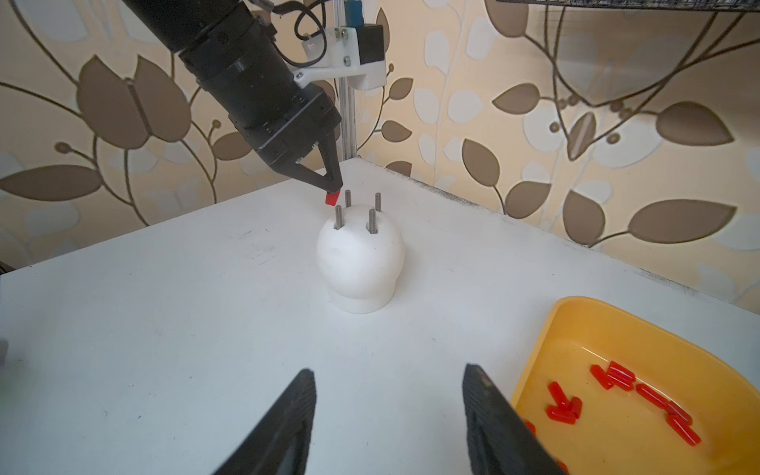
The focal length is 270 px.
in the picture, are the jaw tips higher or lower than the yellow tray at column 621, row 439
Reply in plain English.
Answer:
The jaw tips are higher in the picture.
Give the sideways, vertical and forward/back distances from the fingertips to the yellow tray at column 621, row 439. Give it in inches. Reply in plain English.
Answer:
Getting the fingertips onto the yellow tray at column 621, row 439 requires moving 8.5 inches to the right, 7.2 inches down and 3.1 inches forward.
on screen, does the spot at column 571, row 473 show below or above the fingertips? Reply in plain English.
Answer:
The spot at column 571, row 473 appears below the fingertips in the frame.
